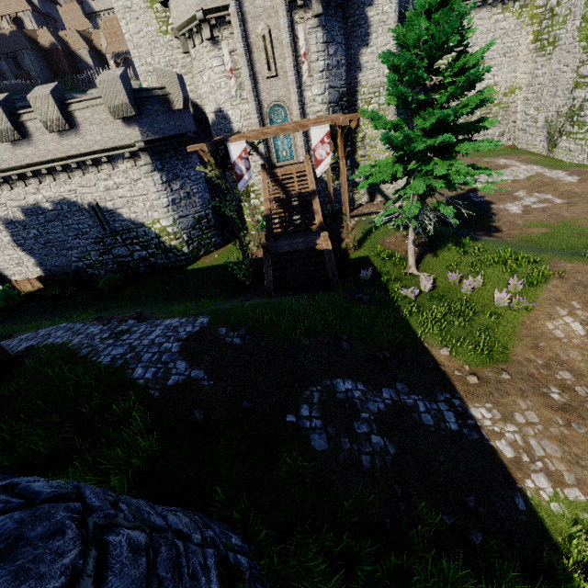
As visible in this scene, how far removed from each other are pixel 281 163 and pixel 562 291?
742 inches

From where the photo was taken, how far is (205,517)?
4777 millimetres

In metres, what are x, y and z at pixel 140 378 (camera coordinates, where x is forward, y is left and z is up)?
(7.69, 4.02, -2.22)

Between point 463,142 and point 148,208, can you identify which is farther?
point 148,208

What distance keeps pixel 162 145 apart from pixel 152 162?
119 cm

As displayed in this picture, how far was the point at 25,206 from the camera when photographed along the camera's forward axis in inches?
784

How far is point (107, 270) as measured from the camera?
22.5m

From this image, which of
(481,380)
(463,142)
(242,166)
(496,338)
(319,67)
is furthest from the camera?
(319,67)

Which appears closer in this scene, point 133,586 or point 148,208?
point 133,586

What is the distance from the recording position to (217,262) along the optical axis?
21.7m

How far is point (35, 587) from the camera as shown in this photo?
7.05 ft

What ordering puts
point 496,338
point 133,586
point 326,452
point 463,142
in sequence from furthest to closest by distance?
point 463,142 > point 496,338 > point 326,452 > point 133,586

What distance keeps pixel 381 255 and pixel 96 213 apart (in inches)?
755

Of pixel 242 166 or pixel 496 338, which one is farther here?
pixel 242 166

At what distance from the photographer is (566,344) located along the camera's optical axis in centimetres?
965

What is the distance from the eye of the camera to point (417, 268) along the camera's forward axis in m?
14.7

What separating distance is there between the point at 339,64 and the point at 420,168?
1517cm

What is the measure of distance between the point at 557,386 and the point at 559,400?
59 cm

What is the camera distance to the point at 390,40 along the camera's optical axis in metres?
21.8

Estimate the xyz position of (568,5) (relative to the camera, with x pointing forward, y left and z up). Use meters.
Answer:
(24.31, -22.68, 23.89)

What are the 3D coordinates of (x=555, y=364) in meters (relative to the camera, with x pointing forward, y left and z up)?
(9.23, -8.21, -2.21)

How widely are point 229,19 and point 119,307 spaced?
1887cm

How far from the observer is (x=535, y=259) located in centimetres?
1302
